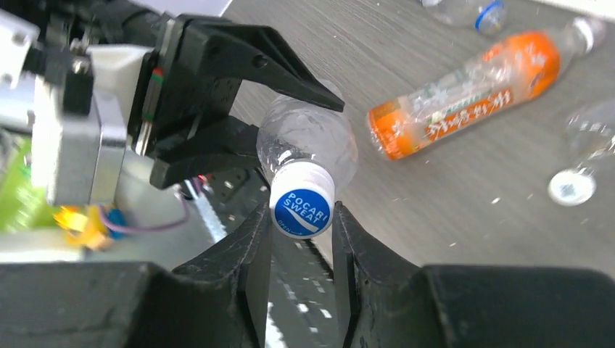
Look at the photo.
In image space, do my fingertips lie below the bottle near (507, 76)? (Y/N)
Y
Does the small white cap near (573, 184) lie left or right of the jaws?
right
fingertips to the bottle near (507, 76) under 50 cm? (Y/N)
Y
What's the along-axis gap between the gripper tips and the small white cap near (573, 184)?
~9.2 cm
